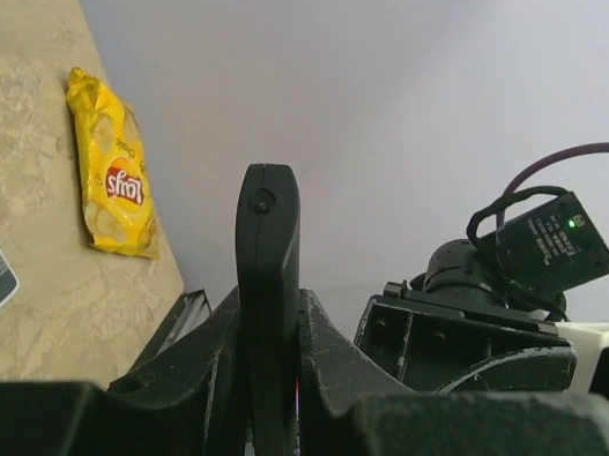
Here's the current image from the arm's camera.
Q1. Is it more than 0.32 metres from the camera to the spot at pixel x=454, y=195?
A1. yes

